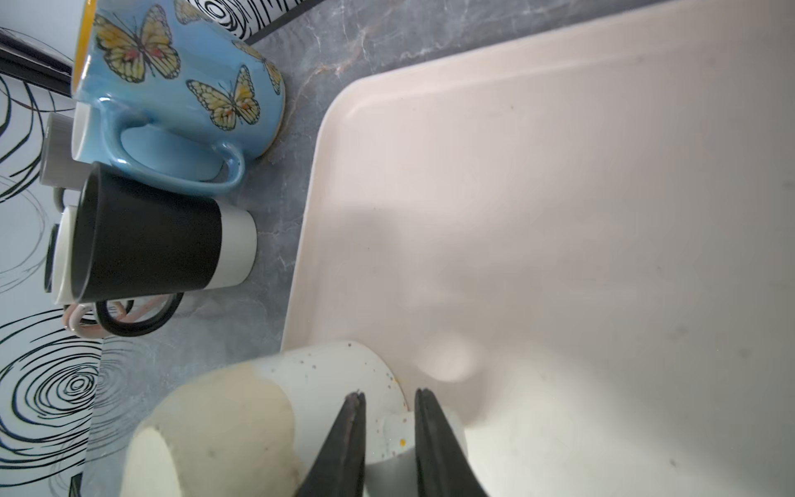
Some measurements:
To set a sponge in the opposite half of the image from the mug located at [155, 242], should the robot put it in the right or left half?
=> right
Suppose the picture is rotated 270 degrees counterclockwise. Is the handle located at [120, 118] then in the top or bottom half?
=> top
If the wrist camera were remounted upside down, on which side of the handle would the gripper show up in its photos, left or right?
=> left
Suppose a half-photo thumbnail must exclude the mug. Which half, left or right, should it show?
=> right
